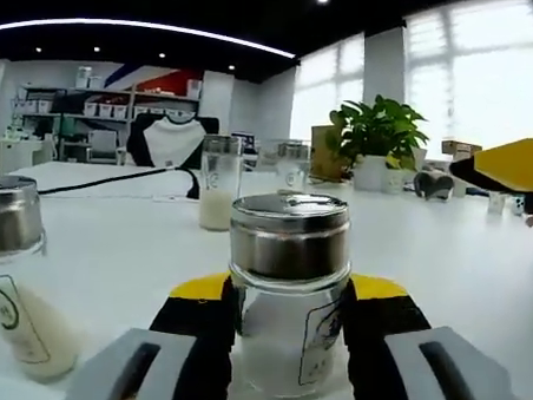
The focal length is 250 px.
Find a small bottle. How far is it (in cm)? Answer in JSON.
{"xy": [221, 150], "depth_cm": 29.5}
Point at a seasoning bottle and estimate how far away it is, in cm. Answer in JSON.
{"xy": [289, 251], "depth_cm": 8.0}
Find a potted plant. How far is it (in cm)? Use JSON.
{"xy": [366, 133], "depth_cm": 87.3}
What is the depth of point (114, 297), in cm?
12.2
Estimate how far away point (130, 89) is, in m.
4.11
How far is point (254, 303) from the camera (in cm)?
8.2
